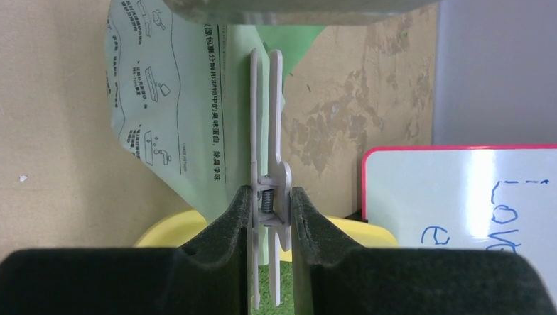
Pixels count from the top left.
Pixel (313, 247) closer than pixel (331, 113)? yes
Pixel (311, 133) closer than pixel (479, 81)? yes
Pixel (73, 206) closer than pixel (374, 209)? yes
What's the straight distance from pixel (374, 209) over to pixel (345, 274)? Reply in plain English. Close to 17.6 inches.
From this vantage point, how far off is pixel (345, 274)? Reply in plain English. Looks like 1.5 inches.
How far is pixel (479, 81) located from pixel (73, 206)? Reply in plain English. About 24.1 inches.
